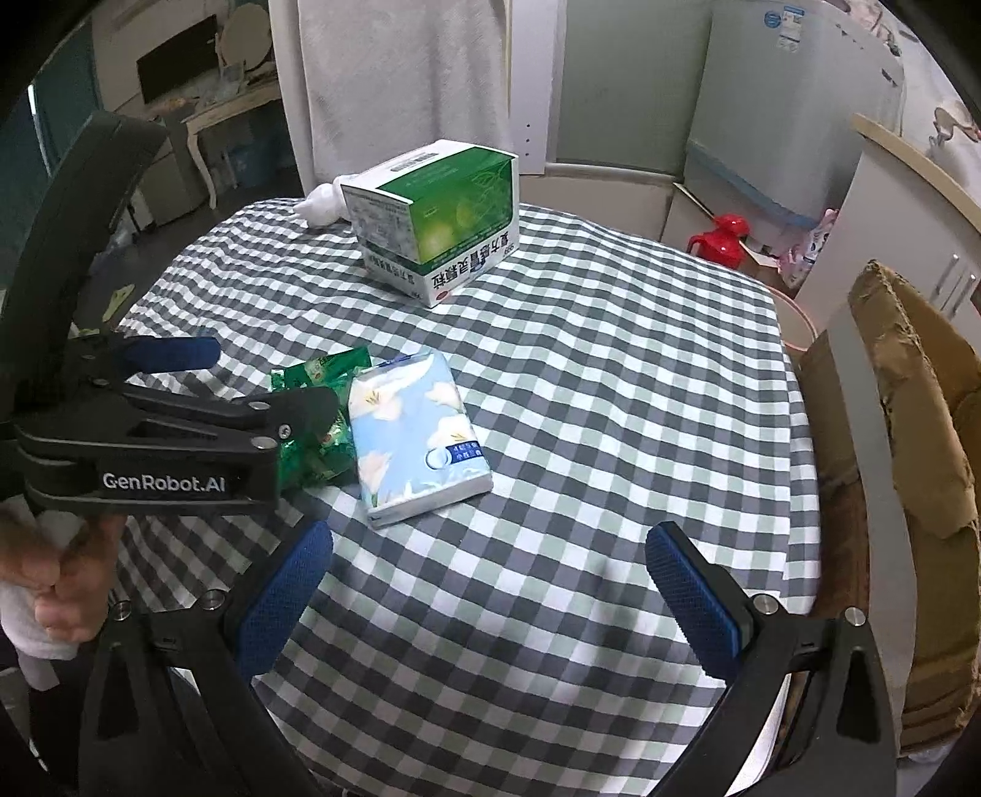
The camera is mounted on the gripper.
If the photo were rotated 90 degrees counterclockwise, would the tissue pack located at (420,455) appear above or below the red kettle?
below
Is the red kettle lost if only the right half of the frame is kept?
no
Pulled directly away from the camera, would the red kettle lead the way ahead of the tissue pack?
yes
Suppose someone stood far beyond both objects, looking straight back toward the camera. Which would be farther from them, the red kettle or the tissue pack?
the tissue pack
